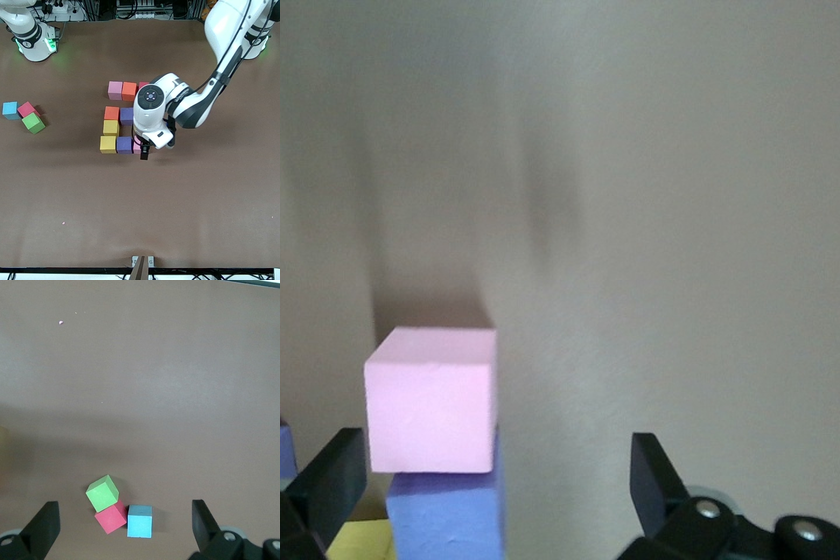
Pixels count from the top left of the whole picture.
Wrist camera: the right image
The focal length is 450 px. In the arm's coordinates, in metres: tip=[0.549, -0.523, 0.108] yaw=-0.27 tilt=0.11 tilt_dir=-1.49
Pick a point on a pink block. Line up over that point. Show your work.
Pink block: pixel (431, 400)
Going straight down, the gripper lands at: (503, 350)
Offset right in the image ~ -0.032 m
Offset up in the image ~ 0.000 m
Image right, in the arm's axes = (cos(yaw), sin(yaw)) = (cos(-0.27), sin(-0.27)) = (0.964, -0.267)
Image up, in the arm's axes = (-sin(yaw), cos(yaw)) = (0.267, 0.964)
Move = offset right * image right + offset up * image up = -0.032 * (0.964, -0.267) + 0.000 * (0.267, 0.964) = (-0.031, 0.009) m
New position = tip + move = (0.549, -0.523) + (-0.031, 0.009) = (0.518, -0.514) m
Distance to move = sqrt((-0.031)**2 + 0.009**2) = 0.032 m
Lined up before the move (within 0.02 m)? 0.032 >= 0.02, so no
